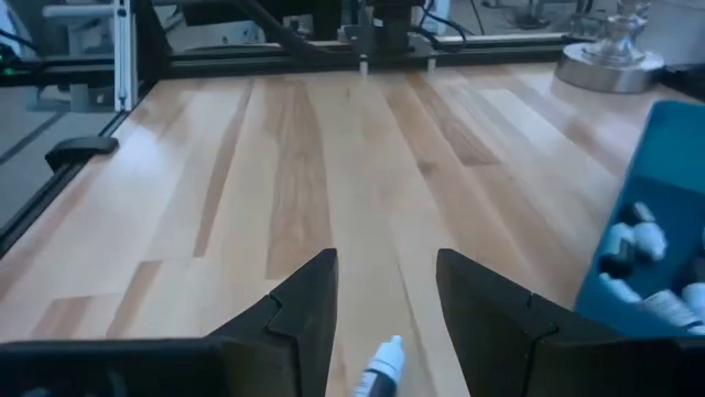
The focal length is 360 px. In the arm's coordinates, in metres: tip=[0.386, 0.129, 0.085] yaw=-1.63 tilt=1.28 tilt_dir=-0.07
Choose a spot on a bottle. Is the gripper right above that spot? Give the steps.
Bottle: pixel (386, 381)
Spot straight below the gripper: (372, 390)
Offset right in the image ≈ 0.007 m
Offset up in the image ≈ 0.005 m
Image right, in the arm's axes = (cos(yaw), sin(yaw)) = (cos(-1.63), sin(-1.63)) = (-0.059, -0.998)
Image up, in the arm's axes = (-sin(yaw), cos(yaw)) = (0.998, -0.059)
Move = offset right × image right + offset up × image up = 0.007 × (-0.059, -0.998) + 0.005 × (0.998, -0.059) = (0.005, -0.007) m
New position = tip + move = (0.386, 0.129) + (0.005, -0.007) = (0.391, 0.122) m
Length of the move = √(0.005² + (-0.007)²) = 0.009 m
Lined up (within 0.02 m)? 0.009 < 0.02, so yes
